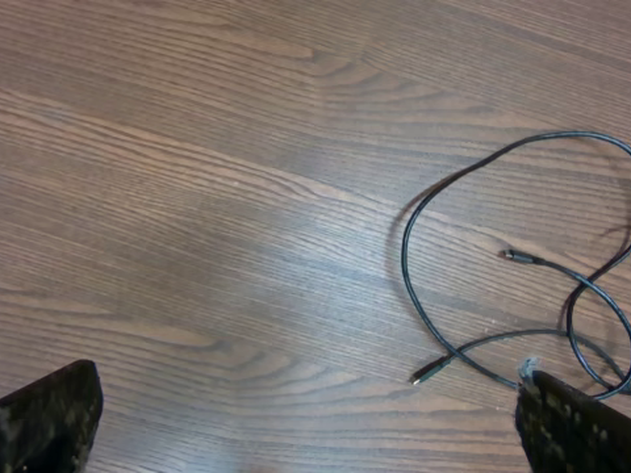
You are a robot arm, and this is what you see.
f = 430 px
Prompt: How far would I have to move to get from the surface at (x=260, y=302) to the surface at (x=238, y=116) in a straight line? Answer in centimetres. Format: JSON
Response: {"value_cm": 17.4}

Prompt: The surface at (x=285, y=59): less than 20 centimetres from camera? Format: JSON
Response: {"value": false}

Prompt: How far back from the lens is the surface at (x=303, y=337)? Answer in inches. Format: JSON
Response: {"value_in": 15.2}

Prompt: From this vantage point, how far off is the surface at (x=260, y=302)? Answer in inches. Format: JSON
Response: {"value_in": 15.2}

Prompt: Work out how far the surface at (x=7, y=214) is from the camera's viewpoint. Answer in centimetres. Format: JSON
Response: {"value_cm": 37.0}

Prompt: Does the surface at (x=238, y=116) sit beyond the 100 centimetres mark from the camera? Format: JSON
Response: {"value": false}

